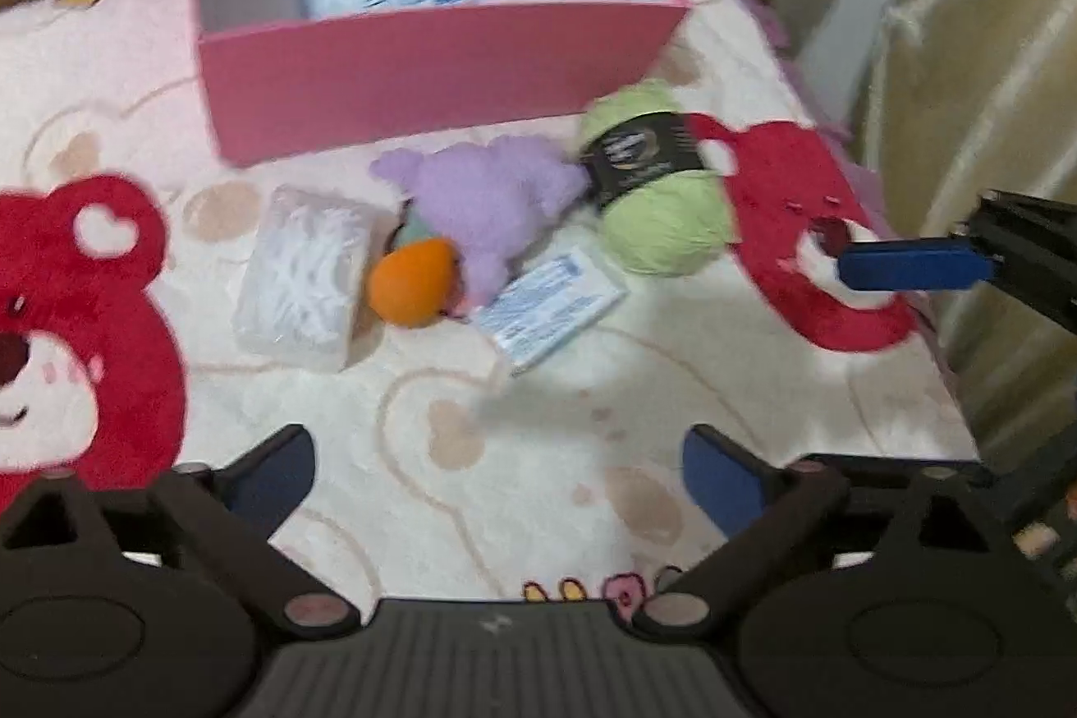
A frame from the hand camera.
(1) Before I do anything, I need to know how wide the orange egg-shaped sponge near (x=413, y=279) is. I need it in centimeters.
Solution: Close to 4.7 centimeters.
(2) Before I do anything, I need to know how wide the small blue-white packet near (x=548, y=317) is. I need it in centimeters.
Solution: Close to 4.4 centimeters.
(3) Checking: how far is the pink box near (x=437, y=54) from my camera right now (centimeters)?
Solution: 31.3 centimeters or so.
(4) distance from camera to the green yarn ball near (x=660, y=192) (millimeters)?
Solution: 341 millimeters.
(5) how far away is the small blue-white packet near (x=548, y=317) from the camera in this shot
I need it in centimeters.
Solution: Close to 33.8 centimeters.
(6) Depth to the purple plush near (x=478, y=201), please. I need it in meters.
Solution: Depth: 0.336 meters.
